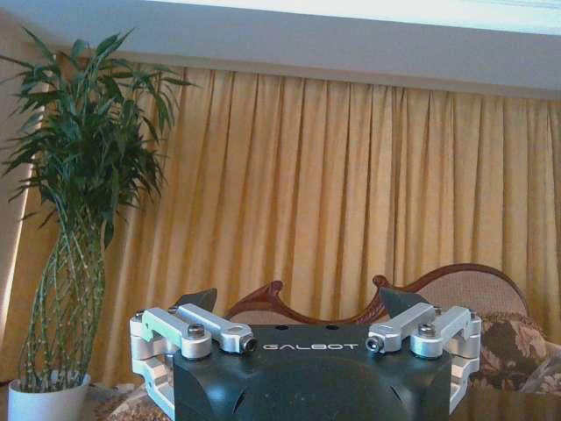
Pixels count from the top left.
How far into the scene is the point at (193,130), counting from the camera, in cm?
Roughly 246.7 centimetres from the viewpoint.
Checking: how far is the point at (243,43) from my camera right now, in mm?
Roughly 2086 millimetres.
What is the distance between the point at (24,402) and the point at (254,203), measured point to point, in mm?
Roughly 1591 millimetres.
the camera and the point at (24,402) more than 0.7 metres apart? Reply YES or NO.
YES
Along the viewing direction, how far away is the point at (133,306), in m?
2.231 metres or so.
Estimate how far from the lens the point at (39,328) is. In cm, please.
Its depth is about 164.3 centimetres.
